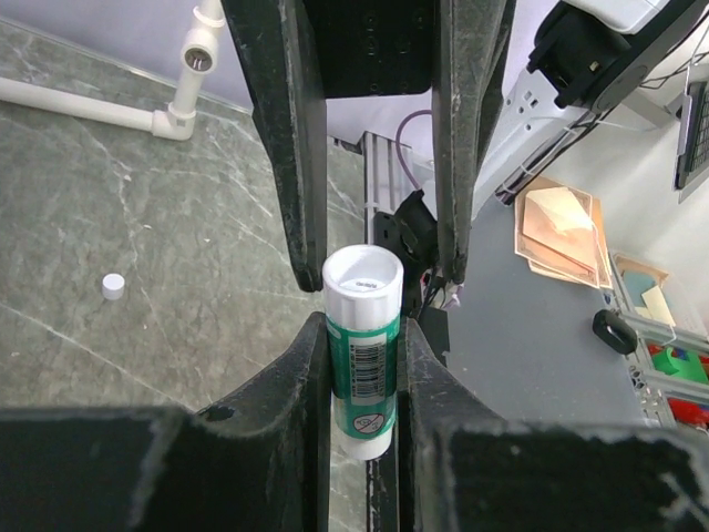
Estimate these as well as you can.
Work out how far the point at (409, 53) is from the camera's viewpoint.
Options: 28.7 centimetres | 15.3 centimetres
=> 15.3 centimetres
Depth of the point at (212, 133) from the viewer?
Options: 70.3 centimetres | 24.7 centimetres | 41.6 centimetres
=> 70.3 centimetres
Please compute the straight-line distance between the point at (131, 201) and the point at (643, 399).
Options: 154.5 centimetres | 45.6 centimetres | 284.6 centimetres | 83.9 centimetres
=> 83.9 centimetres
What distance separates the point at (700, 211) from the camera?
Options: 597.5 centimetres | 275.6 centimetres | 127.1 centimetres | 1295.3 centimetres
=> 127.1 centimetres
How far is the point at (643, 399) from where the picture was taken?
Options: 7.7 centimetres | 16.7 centimetres | 77.7 centimetres | 36.0 centimetres
=> 77.7 centimetres
Estimate the real-world distance between the point at (433, 45) and the point at (198, 276).
Options: 14.4 centimetres | 47.4 centimetres | 86.2 centimetres | 26.1 centimetres
=> 47.4 centimetres
Camera distance of the point at (131, 201)?
Options: 34.3 centimetres | 100.3 centimetres | 171.5 centimetres | 58.6 centimetres
=> 58.6 centimetres
